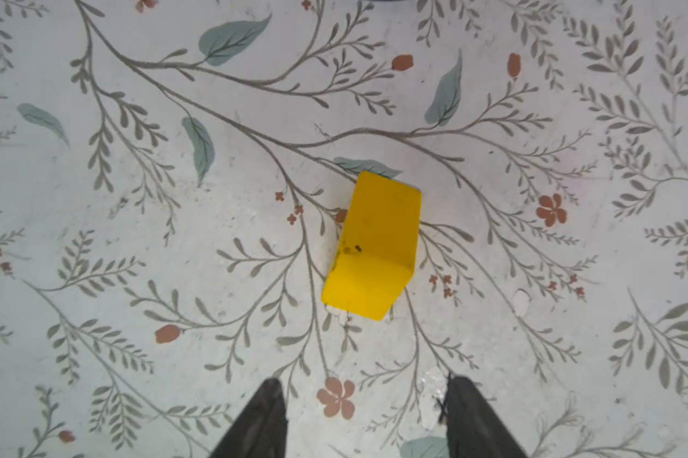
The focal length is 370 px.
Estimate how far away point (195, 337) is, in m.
0.162
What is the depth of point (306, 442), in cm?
16.6
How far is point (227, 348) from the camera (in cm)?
16.3
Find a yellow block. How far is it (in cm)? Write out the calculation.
Position in the image: (374, 268)
Opposite edges: (340, 236), (415, 259)
Size in the image = √((415 - 340)² + (259 - 236)²) = 78 px
Actual size ≈ 2.9 cm
Distance from the camera = focal length × actual size / size in the image = 370 × 2.9 / 78 = 13.8 cm
